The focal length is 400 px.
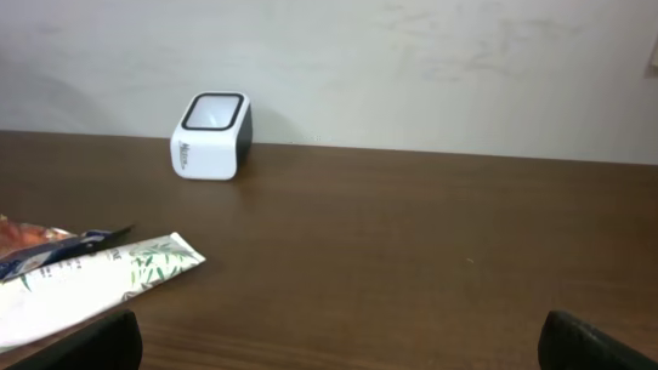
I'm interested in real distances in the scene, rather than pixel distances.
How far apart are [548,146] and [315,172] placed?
13.84 inches

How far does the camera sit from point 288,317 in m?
0.322

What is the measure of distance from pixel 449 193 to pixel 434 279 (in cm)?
17.2

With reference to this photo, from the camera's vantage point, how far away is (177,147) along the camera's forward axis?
0.518 meters

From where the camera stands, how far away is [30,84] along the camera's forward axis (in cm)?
66.8

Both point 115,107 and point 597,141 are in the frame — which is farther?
point 115,107

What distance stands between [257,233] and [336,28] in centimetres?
31.1

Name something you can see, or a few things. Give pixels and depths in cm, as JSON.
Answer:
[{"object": "white scanner", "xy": [211, 136], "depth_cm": 51.4}, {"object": "tube", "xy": [58, 290], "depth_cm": 30.5}]

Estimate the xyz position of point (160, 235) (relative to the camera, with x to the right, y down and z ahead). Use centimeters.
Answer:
(-18.0, 5.5, 42.3)

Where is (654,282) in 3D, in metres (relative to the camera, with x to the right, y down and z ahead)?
(0.301, 0.090, 0.355)

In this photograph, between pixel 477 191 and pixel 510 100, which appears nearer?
pixel 477 191

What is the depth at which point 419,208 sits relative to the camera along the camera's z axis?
1.540 ft

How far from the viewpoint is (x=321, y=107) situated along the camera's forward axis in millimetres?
609

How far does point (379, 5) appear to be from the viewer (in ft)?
1.737

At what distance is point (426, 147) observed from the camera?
2.014 ft

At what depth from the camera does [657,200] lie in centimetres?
48.3

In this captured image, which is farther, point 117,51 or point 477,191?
point 117,51

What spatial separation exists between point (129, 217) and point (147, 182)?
0.285 ft
